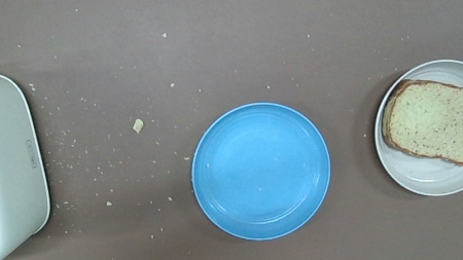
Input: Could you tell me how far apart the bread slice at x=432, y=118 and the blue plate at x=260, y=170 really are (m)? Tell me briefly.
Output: It's about 0.261 m.
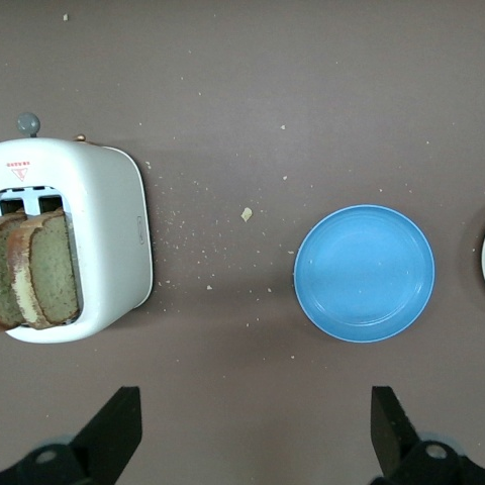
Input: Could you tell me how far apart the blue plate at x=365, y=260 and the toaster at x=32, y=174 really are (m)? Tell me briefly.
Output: It's about 0.426 m.
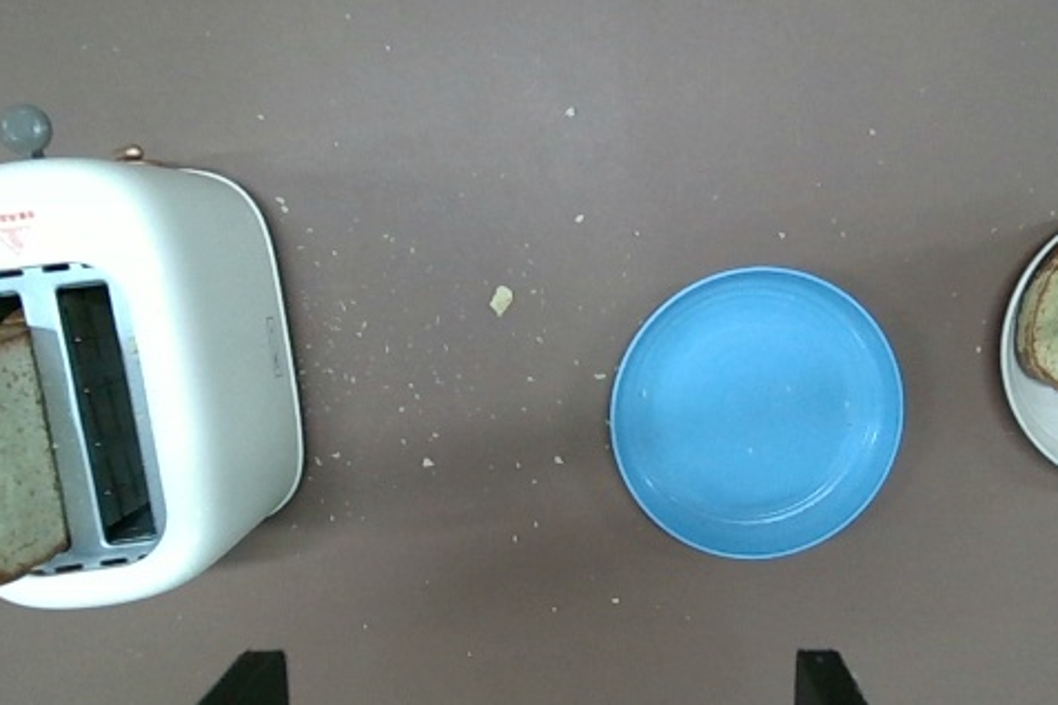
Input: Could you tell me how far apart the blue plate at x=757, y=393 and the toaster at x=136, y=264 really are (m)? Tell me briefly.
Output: It's about 0.386 m.
